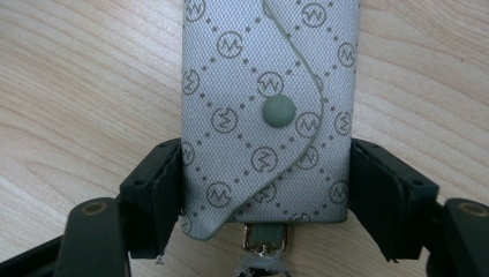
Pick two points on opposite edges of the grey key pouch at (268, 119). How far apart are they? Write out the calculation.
Real size ≈ 5.2 cm
Edge pixels: (183, 118), (351, 121)
Size in pixels = sqrt((351 - 183)^2 + (121 - 118)^2) = 168 px
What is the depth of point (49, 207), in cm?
10.8
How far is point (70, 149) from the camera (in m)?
0.106
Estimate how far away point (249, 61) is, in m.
0.070
